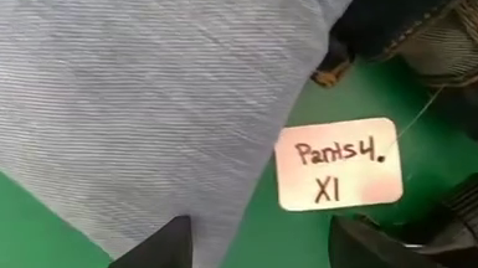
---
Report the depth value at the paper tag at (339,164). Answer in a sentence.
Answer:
Along the camera's viewing axis, the paper tag at (339,164) is 6.5 in out.
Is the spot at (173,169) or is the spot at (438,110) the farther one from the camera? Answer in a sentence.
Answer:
In terms of distance to the camera, between the spot at (173,169) and the spot at (438,110) the larger belongs to the spot at (438,110).
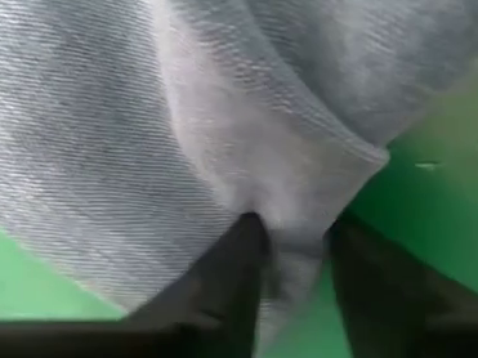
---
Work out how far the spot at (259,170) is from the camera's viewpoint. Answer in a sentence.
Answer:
In this image, the depth of the spot at (259,170) is roughly 3.8 in.
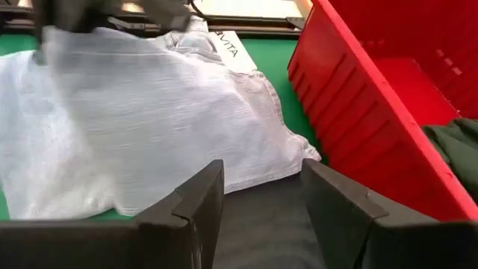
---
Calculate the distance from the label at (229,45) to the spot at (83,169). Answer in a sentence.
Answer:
As the crow flies, the label at (229,45) to the spot at (83,169) is 16.5 in.
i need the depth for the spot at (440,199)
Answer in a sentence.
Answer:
Looking through the camera, the spot at (440,199) is about 9.7 in away.
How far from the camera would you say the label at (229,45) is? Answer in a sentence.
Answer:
The distance from the camera to the label at (229,45) is 23.5 in.
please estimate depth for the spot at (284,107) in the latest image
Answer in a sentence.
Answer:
The camera sees the spot at (284,107) in the latest image at a depth of 20.7 in.
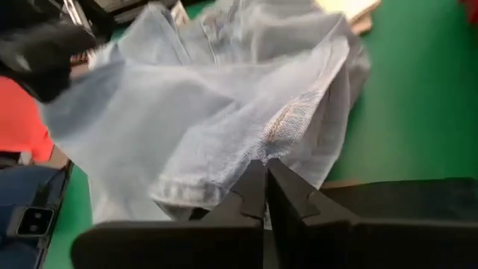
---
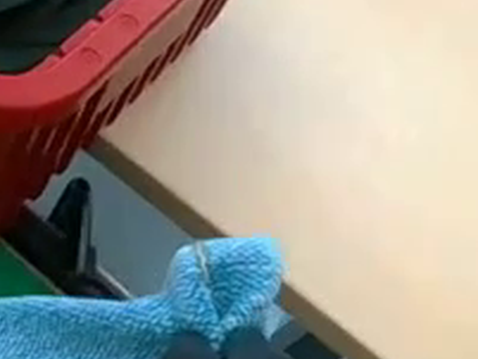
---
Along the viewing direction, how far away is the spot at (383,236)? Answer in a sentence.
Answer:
The spot at (383,236) lies at roughly 25.4 in from the camera.
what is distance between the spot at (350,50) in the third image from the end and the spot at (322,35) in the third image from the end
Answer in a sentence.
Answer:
Measured point to point, the spot at (350,50) in the third image from the end and the spot at (322,35) in the third image from the end are 3.4 in apart.
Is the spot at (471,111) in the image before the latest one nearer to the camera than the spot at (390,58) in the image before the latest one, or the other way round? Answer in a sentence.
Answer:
Comparing the spot at (390,58) in the image before the latest one and the spot at (471,111) in the image before the latest one, the smaller distance from the camera belongs to the spot at (471,111) in the image before the latest one.
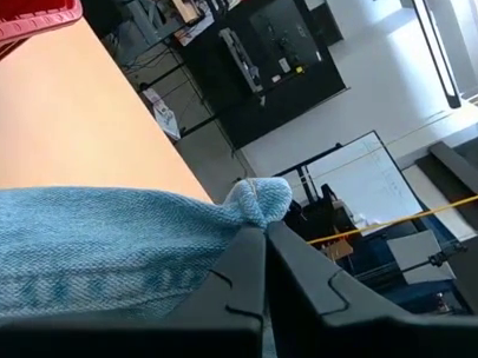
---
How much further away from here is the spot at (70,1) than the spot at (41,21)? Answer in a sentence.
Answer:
Along the depth axis, the spot at (70,1) lies beyond the spot at (41,21) by 3.3 in.
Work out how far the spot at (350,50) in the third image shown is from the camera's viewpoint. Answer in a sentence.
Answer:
The distance between the camera and the spot at (350,50) in the third image shown comes out to 12.8 in.
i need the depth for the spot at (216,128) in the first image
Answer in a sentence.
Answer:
The scene depth at the spot at (216,128) in the first image is 4.4 in.
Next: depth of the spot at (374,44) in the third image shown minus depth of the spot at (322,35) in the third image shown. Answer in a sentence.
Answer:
The additional distance from the camera to the spot at (374,44) in the third image shown, beyond the spot at (322,35) in the third image shown, is 7.9 in.
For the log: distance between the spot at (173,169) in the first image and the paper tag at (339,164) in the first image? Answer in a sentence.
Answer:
Measured point to point, the spot at (173,169) in the first image and the paper tag at (339,164) in the first image are 3.1 in apart.
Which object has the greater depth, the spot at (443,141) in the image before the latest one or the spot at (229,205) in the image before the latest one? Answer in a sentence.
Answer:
Comparing the spot at (443,141) in the image before the latest one with the spot at (229,205) in the image before the latest one, the object at greater depth is the spot at (443,141) in the image before the latest one.
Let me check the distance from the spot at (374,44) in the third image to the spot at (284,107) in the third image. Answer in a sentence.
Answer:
The estimated distance from the spot at (284,107) in the third image to the spot at (374,44) in the third image is 11.8 in.
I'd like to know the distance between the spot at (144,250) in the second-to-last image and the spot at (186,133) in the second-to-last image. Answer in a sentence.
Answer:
A straight line from the spot at (144,250) in the second-to-last image to the spot at (186,133) in the second-to-last image would be 4.0 in long.
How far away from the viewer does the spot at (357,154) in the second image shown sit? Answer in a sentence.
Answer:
The distance between the camera and the spot at (357,154) in the second image shown comes out to 3.6 in.
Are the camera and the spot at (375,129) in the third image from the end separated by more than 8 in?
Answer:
yes
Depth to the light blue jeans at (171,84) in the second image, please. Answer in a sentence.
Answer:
The light blue jeans at (171,84) in the second image lies at roughly 3.8 in from the camera.
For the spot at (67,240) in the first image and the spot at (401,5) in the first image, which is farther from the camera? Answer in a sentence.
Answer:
Comparing the spot at (401,5) in the first image and the spot at (67,240) in the first image, the more distant object is the spot at (67,240) in the first image.
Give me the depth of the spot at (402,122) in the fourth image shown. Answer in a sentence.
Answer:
The estimated depth of the spot at (402,122) in the fourth image shown from the camera is 10.3 in.
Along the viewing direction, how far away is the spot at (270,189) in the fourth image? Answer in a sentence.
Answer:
Measured from the camera, the spot at (270,189) in the fourth image is 3.5 in away.
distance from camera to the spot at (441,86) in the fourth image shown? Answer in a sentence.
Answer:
The z-distance from the camera to the spot at (441,86) in the fourth image shown is 10.1 in.
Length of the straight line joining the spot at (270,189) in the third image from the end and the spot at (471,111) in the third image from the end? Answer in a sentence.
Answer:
The direct distance between the spot at (270,189) in the third image from the end and the spot at (471,111) in the third image from the end works out to 10.6 in.
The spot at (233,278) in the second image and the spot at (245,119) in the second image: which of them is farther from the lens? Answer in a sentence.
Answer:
Measured from the camera, the farther of the spot at (233,278) in the second image and the spot at (245,119) in the second image is the spot at (245,119) in the second image.
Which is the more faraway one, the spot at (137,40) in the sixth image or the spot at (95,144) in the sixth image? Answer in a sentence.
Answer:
Between the spot at (137,40) in the sixth image and the spot at (95,144) in the sixth image, the more distant from the lens is the spot at (137,40) in the sixth image.
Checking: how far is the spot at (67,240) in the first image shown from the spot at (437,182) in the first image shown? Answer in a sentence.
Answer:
The distance of the spot at (67,240) in the first image shown from the spot at (437,182) in the first image shown is about 6.1 in.
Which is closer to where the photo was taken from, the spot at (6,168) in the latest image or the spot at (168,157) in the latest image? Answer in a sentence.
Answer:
Between the spot at (6,168) in the latest image and the spot at (168,157) in the latest image, the one that comes first in depth is the spot at (6,168) in the latest image.
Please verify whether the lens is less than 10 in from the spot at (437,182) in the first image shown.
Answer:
yes
